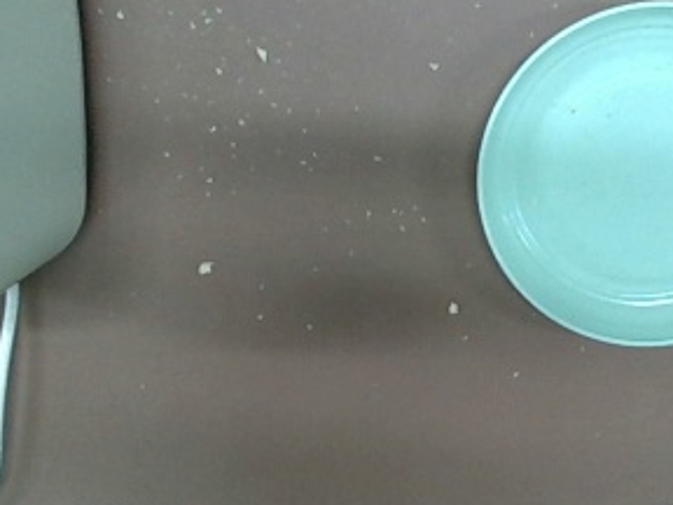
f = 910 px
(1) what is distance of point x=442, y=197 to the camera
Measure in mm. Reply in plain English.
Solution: The depth of point x=442, y=197 is 530 millimetres.
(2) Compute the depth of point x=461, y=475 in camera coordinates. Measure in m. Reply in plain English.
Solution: In this image, the depth of point x=461, y=475 is roughly 0.585 metres.
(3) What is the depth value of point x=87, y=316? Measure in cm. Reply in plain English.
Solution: In camera coordinates, point x=87, y=316 has a depth of 58.5 centimetres.
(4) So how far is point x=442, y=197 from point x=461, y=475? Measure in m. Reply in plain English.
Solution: Going straight from point x=442, y=197 to point x=461, y=475 covers 0.184 metres.
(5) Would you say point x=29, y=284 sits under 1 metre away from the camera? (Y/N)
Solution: Y
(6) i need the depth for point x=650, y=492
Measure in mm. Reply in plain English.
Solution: The estimated depth of point x=650, y=492 from the camera is 571 millimetres.
